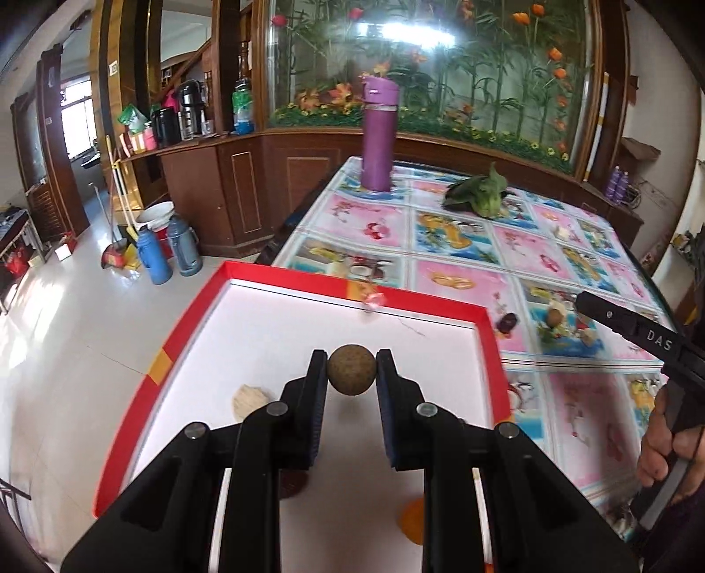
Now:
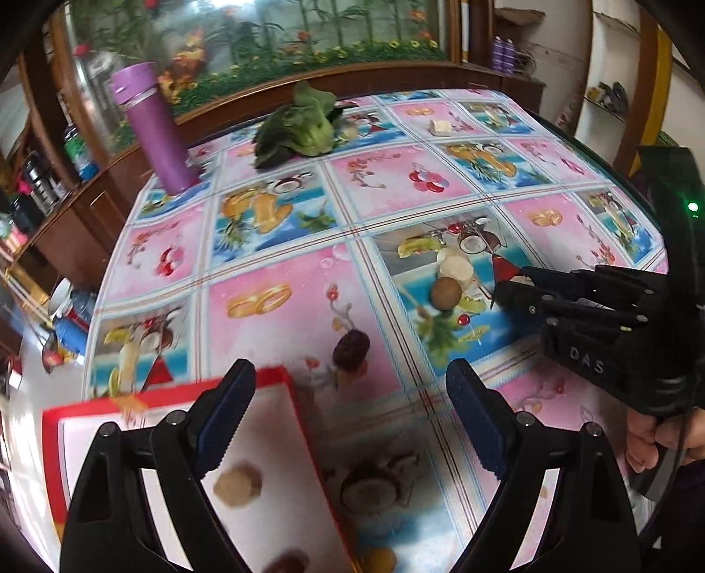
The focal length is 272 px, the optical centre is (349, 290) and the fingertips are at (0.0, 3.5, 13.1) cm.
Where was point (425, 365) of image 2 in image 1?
[539, 347]
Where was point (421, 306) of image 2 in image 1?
[539, 321]
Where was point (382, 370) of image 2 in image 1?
[519, 341]
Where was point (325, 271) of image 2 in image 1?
[493, 283]
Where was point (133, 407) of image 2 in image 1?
[374, 293]
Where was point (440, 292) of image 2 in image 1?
[552, 316]
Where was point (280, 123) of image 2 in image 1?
[476, 185]
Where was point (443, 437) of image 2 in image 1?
[544, 384]
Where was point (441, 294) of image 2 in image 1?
[552, 317]
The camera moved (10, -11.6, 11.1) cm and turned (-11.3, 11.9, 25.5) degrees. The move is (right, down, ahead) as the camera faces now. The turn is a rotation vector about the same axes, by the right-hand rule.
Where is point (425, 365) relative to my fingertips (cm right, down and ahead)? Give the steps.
Same point in image 1: (539, 347)
Lens distortion: too large to triangulate
Estimated depth ≈ 15.9 cm
Right of the camera ≈ 4.7 cm
Down from the camera ≈ 4.6 cm
Offset = (right, down, depth) - fingertips = (4.7, 4.6, 15.9) - (0.0, 3.5, 13.1) = (4.7, 1.1, 2.8) cm
Between the fingers? no
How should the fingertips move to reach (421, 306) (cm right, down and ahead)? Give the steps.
Same point in image 1: (539, 321)
Lens distortion: too large to triangulate
Estimated depth ≈ 18.2 cm
Right of the camera = (x - centre x) · depth / focal length = (421 - 349) · 18.2 / 272 = 4.8 cm
Down from the camera = (y - centre y) · depth / focal length = (306 - 290) · 18.2 / 272 = 1.1 cm
Offset = (right, down, depth) - fingertips = (4.8, 1.1, 18.2) - (0.0, 3.5, 13.1) = (4.8, -2.4, 5.1) cm
Between the fingers? no
